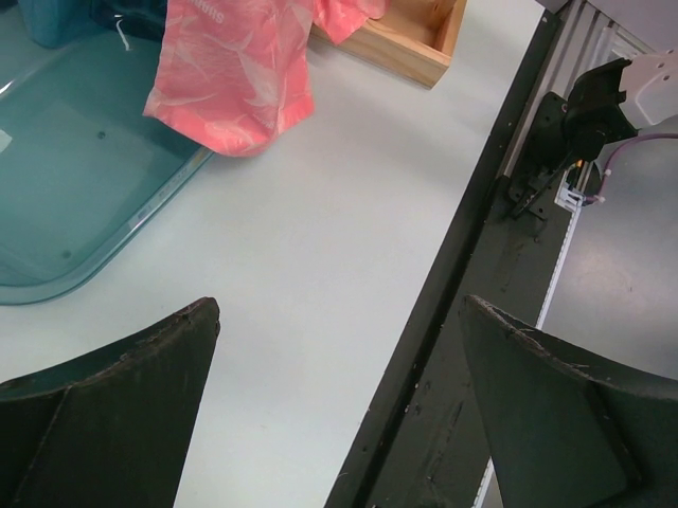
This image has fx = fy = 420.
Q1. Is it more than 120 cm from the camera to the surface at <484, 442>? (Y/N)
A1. N

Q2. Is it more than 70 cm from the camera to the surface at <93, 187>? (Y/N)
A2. N

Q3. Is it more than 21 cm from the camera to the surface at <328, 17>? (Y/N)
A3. Y

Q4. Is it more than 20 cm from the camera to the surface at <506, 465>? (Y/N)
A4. N

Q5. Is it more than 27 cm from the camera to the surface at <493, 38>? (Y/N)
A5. Y

